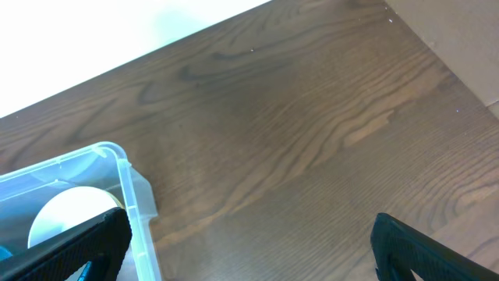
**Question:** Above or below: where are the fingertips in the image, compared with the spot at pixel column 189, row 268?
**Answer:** above

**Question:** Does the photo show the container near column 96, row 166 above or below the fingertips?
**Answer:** above

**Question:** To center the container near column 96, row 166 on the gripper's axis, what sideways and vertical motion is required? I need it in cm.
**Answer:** 19.3 cm left, 9.3 cm down

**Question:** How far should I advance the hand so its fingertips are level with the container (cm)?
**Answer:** 20.3 cm

